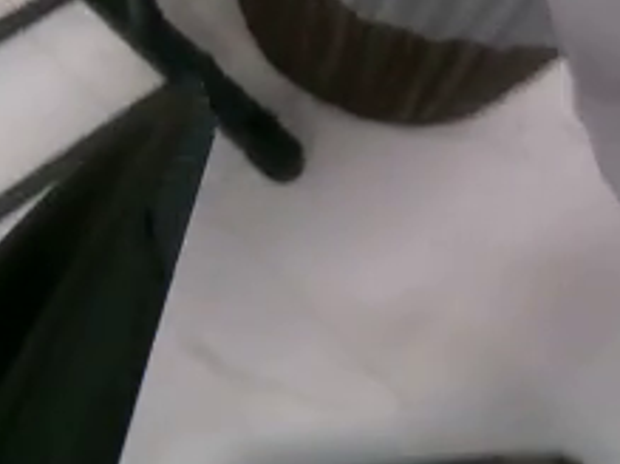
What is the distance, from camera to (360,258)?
2.903ft

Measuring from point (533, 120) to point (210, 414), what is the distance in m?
0.442

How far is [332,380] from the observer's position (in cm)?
84.0

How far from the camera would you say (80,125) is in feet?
2.955

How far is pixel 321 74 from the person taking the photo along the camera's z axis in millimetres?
885

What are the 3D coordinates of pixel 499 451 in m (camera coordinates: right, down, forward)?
(0.173, 0.197, 0.834)

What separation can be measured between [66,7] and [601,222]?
1.906 feet

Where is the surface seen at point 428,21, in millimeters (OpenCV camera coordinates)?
(100, -175, 752)

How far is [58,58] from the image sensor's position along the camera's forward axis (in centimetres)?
92.6

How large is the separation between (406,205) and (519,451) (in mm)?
255

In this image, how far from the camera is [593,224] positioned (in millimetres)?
930

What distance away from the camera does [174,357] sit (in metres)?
0.828

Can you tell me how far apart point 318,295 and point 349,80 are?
7.97 inches

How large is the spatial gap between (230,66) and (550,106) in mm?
342

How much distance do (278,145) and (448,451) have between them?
32.1 centimetres

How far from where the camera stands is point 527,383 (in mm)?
861

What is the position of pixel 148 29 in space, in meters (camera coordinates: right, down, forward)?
(-0.148, -0.193, 0.901)

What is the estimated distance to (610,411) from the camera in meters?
0.864
